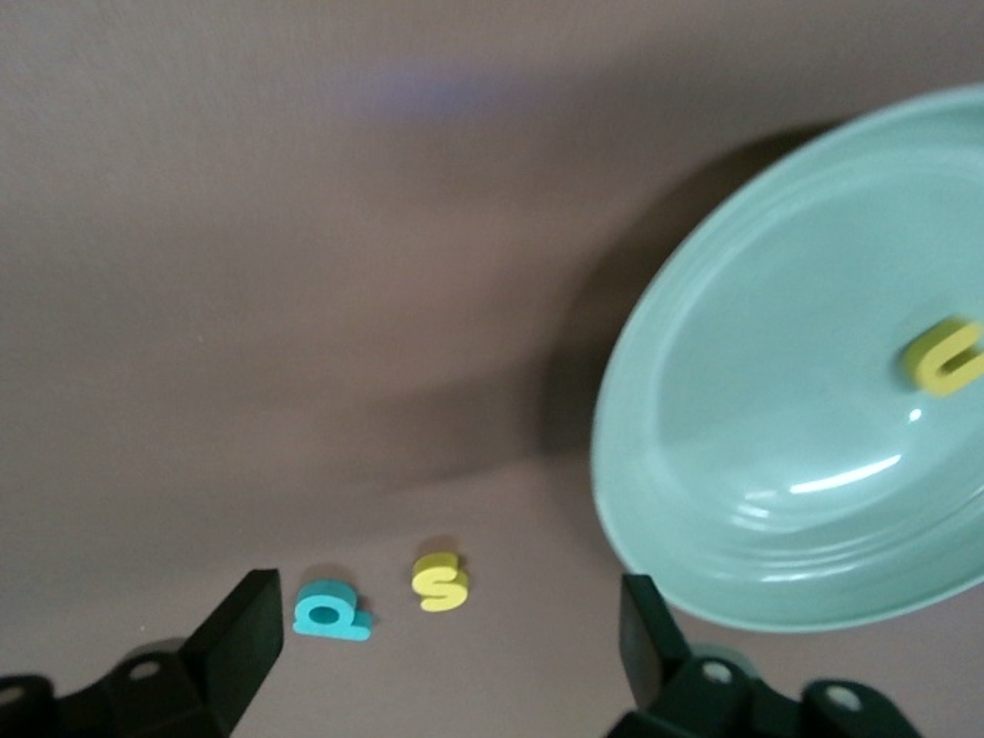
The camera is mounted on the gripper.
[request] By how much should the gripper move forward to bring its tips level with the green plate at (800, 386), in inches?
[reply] 2.0 inches in the pointing direction.
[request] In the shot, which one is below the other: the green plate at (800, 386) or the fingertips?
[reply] In the shot, the fingertips are below the green plate at (800, 386).
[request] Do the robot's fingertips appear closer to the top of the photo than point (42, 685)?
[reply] Yes.
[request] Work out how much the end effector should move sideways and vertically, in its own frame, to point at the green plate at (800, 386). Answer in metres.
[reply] The in-plane displacement from the gripper axis to the green plate at (800, 386) amounts to 0.119 metres to the right and 0.049 metres up.
